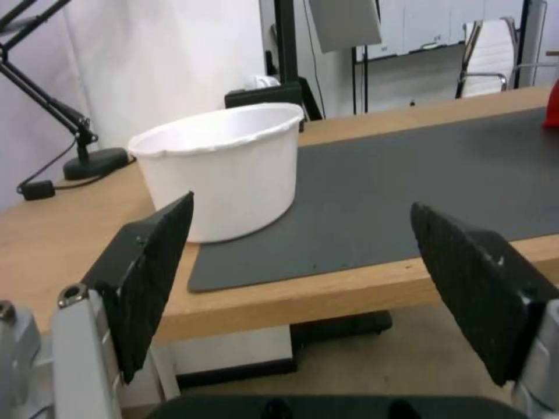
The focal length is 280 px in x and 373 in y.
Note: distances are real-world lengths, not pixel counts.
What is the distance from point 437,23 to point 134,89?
3.00m

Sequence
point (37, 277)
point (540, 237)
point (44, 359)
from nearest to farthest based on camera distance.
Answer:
point (44, 359) → point (540, 237) → point (37, 277)

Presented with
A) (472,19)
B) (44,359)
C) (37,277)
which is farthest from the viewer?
(472,19)

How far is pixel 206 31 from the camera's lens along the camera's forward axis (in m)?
0.80

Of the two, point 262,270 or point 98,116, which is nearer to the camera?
point 262,270

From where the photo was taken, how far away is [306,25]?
280.0 cm

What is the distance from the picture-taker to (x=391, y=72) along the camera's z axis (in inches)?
118.57

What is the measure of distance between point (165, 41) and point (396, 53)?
8.660ft

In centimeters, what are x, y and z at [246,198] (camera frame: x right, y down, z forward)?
(-3.6, -0.9, 31.3)

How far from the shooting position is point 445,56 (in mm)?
2989

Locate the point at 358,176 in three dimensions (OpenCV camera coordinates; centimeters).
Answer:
(12.4, -3.8, 43.8)

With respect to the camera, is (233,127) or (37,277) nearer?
(37,277)

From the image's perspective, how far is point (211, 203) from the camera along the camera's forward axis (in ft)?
1.01

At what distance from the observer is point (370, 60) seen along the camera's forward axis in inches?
111.68

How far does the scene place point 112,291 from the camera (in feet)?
0.24

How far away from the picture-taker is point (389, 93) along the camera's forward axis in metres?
3.08

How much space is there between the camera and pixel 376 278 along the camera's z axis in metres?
0.25

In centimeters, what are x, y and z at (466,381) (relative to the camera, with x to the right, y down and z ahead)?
(69.9, 48.4, 103.9)

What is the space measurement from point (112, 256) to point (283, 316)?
19.4 cm

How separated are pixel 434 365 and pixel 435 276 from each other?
122.2 cm

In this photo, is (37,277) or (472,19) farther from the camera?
(472,19)

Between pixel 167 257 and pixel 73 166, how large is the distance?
734 millimetres

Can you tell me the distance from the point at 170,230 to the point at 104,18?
910mm
